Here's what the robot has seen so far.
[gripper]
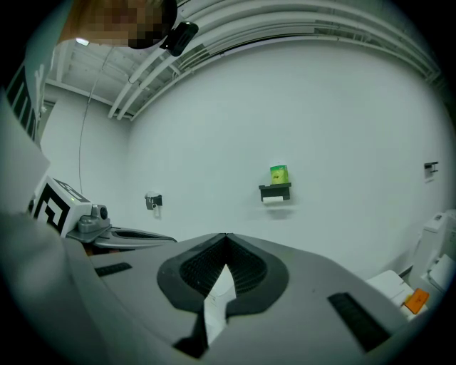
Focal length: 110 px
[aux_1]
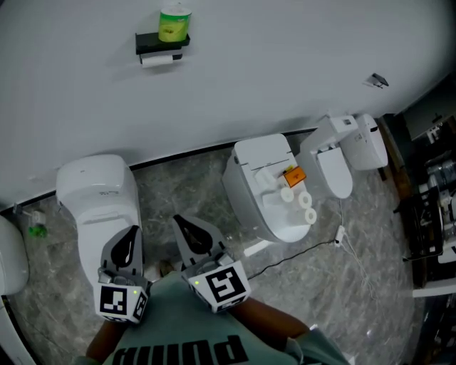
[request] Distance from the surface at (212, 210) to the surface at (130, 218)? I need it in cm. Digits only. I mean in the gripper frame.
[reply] 163.6
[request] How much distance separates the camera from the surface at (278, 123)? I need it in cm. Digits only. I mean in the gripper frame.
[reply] 60.9
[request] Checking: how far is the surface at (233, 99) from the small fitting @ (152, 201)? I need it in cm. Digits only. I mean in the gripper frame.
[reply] 120.0
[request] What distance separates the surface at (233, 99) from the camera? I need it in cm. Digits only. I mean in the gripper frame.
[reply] 75.6
